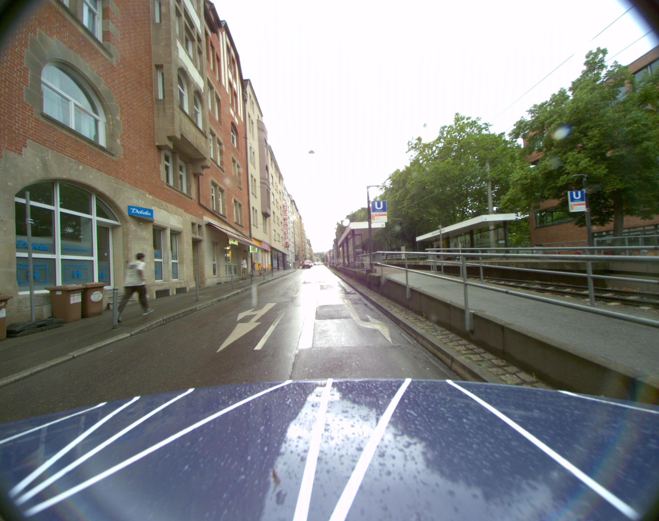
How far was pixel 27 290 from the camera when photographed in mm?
5511

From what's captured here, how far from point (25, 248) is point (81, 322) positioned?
2115 millimetres

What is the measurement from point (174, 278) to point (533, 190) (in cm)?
2244

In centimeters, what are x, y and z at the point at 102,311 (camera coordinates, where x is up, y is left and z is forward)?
(-143, 673, 682)

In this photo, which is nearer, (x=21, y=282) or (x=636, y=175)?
(x=21, y=282)

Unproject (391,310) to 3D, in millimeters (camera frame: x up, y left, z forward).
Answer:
(-1363, -1754, 6647)

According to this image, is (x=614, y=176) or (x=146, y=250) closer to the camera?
(x=146, y=250)

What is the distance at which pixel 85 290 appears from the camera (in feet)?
20.0

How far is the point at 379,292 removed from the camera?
8.82 m

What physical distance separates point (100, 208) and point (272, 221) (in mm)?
24566

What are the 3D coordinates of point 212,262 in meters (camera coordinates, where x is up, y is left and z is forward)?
(0.07, 7.44, 14.58)

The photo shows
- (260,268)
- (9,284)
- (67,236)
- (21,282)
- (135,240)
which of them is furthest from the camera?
(260,268)

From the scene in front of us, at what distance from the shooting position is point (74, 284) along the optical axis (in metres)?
6.56

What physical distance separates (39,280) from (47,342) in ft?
6.82

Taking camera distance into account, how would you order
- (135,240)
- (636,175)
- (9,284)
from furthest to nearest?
(636,175) → (135,240) → (9,284)

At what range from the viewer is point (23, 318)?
514 cm

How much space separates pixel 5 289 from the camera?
16.1 ft

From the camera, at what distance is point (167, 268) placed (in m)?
10.2

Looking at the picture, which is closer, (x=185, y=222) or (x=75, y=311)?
(x=75, y=311)

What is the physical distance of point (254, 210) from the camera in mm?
24760

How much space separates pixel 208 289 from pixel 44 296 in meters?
7.53

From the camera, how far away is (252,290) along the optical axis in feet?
45.0

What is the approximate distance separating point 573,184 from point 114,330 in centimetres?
2187
